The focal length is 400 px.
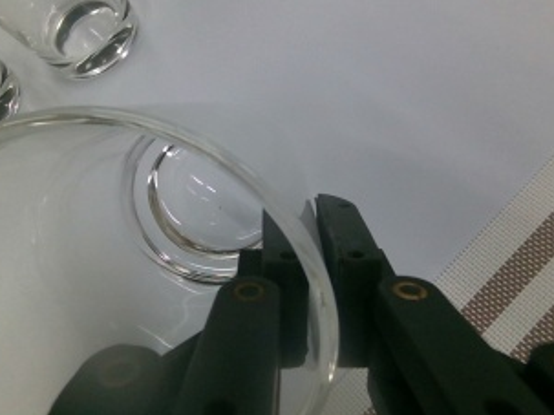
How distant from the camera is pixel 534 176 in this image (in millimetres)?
175

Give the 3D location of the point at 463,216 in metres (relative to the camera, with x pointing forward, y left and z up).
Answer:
(0.176, -0.082, -0.004)

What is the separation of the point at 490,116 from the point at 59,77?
25.2 centimetres

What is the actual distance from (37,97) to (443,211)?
0.249 meters

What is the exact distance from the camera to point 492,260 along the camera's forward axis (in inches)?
6.63

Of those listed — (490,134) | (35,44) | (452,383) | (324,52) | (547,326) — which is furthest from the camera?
(35,44)

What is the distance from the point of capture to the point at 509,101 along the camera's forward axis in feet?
0.616

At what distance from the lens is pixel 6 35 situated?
274 millimetres

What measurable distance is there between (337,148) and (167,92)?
0.349ft

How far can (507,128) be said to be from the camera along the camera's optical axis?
184 mm

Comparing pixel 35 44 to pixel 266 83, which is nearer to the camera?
pixel 266 83

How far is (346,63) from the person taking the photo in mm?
212

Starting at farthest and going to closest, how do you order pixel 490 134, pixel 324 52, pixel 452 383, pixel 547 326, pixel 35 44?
pixel 35 44
pixel 324 52
pixel 490 134
pixel 547 326
pixel 452 383

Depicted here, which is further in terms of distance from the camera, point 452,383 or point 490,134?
point 490,134

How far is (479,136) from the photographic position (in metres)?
0.186

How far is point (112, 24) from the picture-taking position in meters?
0.244

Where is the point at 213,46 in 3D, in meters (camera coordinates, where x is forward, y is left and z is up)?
(0.233, 0.038, 0.095)

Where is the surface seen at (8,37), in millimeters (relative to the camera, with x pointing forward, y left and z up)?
(273, 188, 119)

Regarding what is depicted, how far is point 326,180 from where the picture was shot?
7.65 inches

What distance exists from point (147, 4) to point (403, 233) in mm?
215

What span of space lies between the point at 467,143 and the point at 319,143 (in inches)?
2.73

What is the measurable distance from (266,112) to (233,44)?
0.052 m

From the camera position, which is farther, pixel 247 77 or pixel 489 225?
pixel 247 77
